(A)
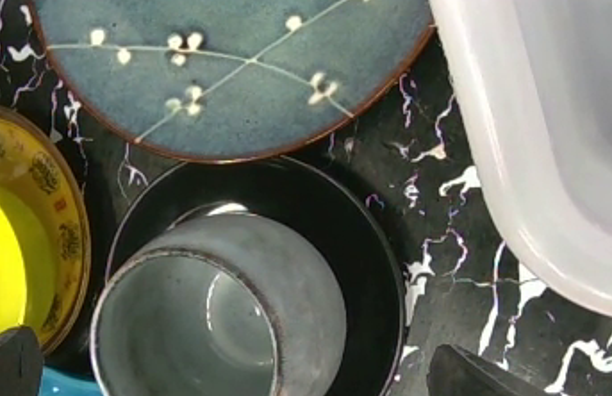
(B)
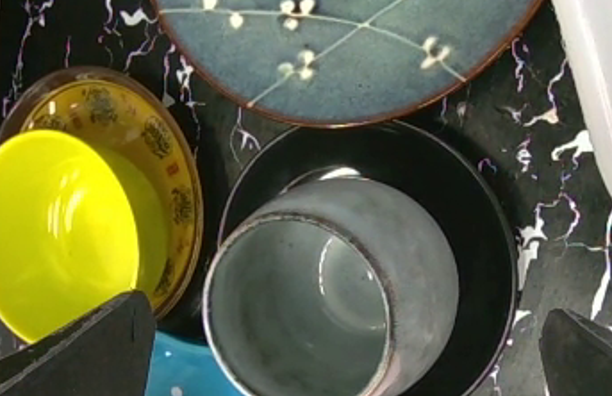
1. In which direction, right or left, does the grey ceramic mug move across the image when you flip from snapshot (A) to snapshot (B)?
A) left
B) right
B)
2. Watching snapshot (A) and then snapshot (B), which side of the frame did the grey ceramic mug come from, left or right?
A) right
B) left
B)
